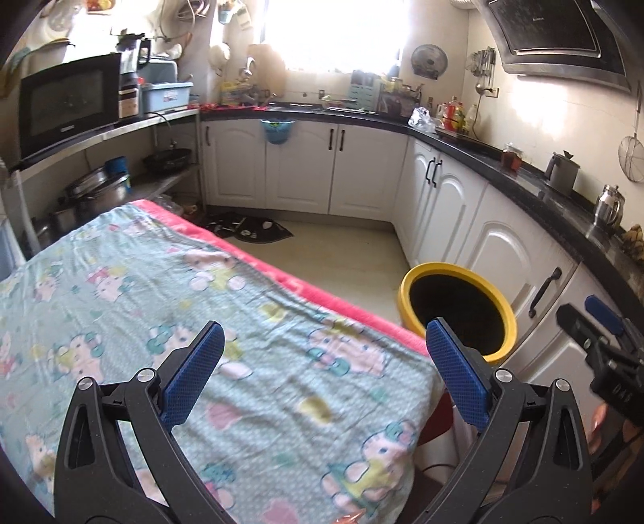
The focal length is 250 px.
(1) Is the light blue cartoon-print cloth at pixel (161, 306) located more distant from the camera compared to the spot at pixel (272, 221)?
Solution: nope
(2) the depth at the spot at pixel (167, 409)? I need it in mm.
Solution: 55
(3) Compute the depth of the spot at pixel (279, 423) in camera coordinates. I need it in mm.
Solution: 199
(4) From where the camera is, is the spot at pixel (510, 119) the more distant one compared to the spot at pixel (492, 405)?
Solution: yep
(5) Need the farther of the spot at pixel (317, 347) and the spot at pixel (494, 290) from the camera.
Solution: spot at pixel (494, 290)
(6) what is distance between the spot at pixel (272, 221) and the light blue cartoon-print cloth at pixel (161, 306)
I need it in mm.
Solution: 1361
